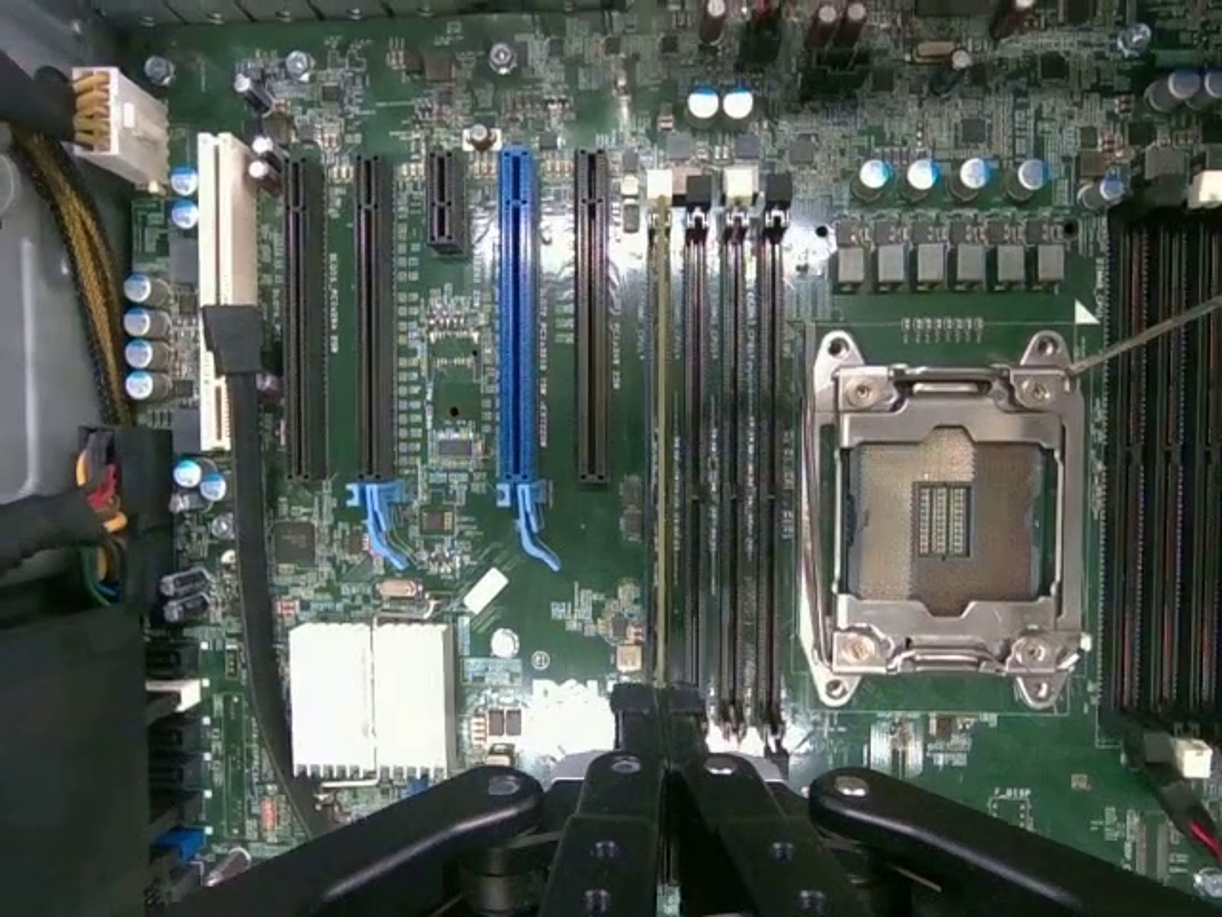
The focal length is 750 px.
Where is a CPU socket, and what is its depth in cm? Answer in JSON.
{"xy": [944, 472], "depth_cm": 20.3}
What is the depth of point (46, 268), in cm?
19.7
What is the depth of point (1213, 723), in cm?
19.6
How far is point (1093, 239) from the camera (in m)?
0.20
